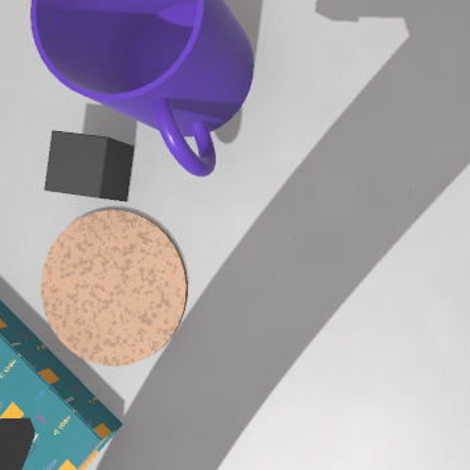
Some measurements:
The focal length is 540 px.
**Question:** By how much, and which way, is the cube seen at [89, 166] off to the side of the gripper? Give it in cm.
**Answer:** left: 11.8 cm

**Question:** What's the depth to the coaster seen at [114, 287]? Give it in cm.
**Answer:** ~35.8 cm

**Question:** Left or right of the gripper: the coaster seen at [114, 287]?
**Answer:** left

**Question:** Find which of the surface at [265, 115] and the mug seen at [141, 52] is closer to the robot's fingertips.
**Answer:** the surface at [265, 115]

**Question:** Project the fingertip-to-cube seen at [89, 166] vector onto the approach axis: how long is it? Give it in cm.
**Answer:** ~23.2 cm

